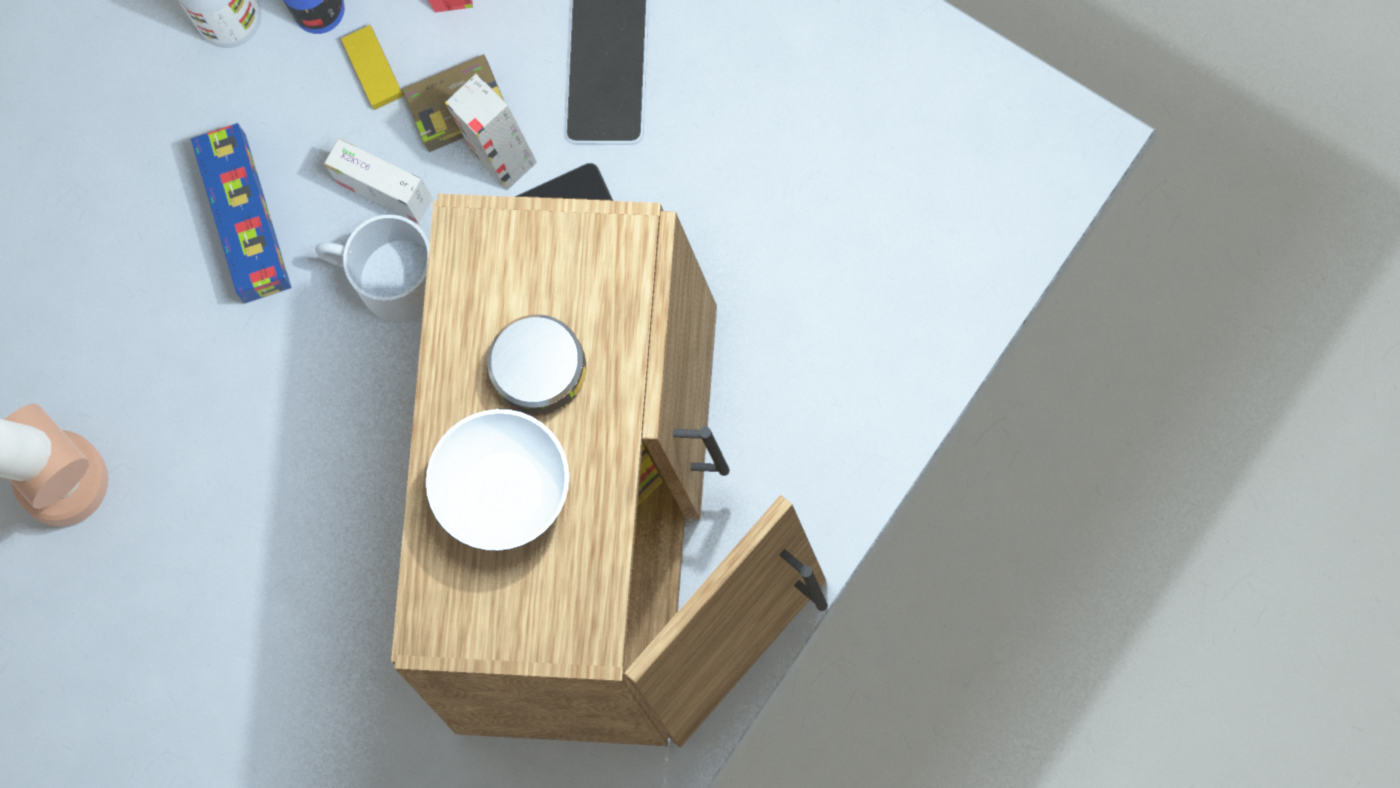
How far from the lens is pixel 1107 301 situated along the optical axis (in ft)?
18.34

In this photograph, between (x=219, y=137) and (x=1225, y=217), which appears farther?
(x=1225, y=217)

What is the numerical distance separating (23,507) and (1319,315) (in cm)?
152.3

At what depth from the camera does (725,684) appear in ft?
15.46

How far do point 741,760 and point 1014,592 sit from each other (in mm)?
350

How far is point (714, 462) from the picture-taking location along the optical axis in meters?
4.66

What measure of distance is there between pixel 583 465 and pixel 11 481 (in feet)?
2.02

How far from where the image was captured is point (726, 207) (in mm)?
4865

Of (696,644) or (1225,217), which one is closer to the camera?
(696,644)

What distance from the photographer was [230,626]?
15.820 feet

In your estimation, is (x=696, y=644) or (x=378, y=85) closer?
(x=696, y=644)

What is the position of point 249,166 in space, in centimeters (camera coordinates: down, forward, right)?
(-22.0, 488.9, -43.6)

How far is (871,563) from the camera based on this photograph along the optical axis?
5549mm

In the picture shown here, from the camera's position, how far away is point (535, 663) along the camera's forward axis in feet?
14.56

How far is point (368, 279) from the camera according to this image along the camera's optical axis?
16.028 ft

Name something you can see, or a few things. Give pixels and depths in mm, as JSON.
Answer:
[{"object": "box", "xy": [378, 180], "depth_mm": 4838}, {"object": "mug", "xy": [385, 266], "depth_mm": 4887}]

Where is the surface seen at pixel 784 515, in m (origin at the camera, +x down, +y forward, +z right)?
(0.107, 4.450, 0.074)

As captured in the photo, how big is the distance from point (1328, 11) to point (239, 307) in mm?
1409
